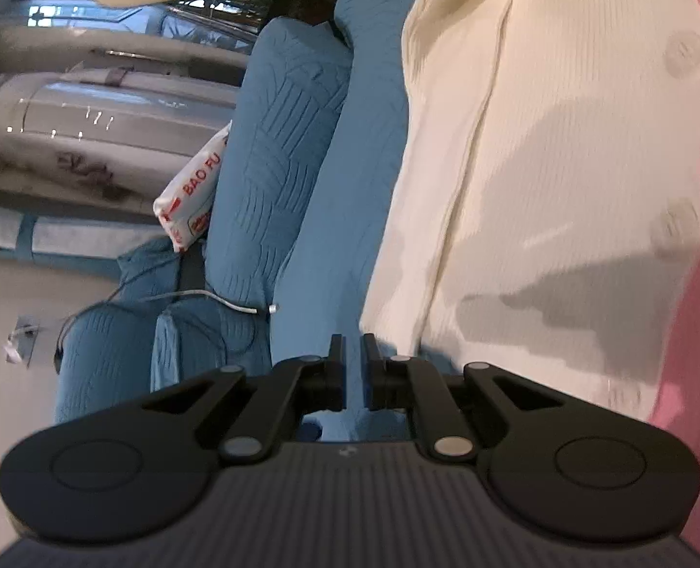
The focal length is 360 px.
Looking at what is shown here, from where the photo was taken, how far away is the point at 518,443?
5.5 cm

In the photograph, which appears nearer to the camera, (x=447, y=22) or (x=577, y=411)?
(x=577, y=411)

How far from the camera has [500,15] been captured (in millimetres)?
126

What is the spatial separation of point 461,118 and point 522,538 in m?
0.168

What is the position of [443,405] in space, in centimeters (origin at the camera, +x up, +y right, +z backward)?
(-2.6, 2.0, -7.3)

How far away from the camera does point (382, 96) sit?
0.791 feet

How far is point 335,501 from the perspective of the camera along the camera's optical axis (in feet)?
0.153

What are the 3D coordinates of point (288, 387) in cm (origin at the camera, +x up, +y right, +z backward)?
(-2.4, -1.4, -8.1)

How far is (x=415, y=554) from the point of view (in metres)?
0.036

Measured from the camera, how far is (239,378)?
86 mm

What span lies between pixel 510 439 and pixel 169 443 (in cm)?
6.1

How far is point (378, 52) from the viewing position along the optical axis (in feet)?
0.835

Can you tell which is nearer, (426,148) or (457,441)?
(457,441)

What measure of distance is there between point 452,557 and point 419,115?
0.205 m

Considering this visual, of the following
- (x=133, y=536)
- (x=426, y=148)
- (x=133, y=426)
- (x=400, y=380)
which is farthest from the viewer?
(x=426, y=148)

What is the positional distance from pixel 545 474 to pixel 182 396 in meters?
0.076

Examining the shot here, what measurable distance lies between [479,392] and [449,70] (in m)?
0.166

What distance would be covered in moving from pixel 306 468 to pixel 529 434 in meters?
0.041

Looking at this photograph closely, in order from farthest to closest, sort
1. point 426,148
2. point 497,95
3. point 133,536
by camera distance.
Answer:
1. point 426,148
2. point 497,95
3. point 133,536

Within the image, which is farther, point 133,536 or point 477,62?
point 477,62

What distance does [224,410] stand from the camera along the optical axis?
0.240 ft

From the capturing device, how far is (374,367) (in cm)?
10.2

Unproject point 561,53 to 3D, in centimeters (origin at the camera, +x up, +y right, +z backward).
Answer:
(8.8, 8.1, -9.9)
